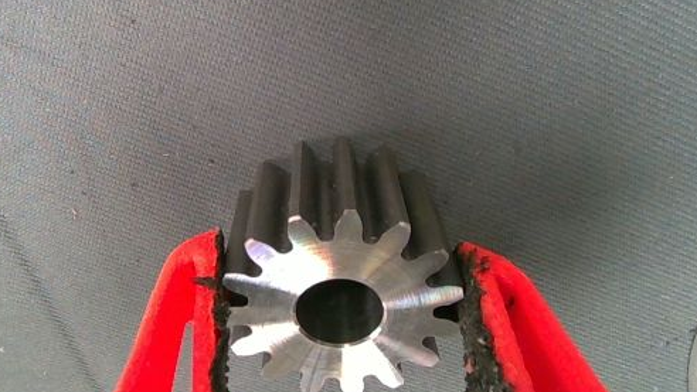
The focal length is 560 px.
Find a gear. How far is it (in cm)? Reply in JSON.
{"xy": [343, 302], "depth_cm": 9.5}
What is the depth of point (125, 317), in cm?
13.3
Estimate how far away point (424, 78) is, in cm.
10.3
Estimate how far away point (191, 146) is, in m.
0.111
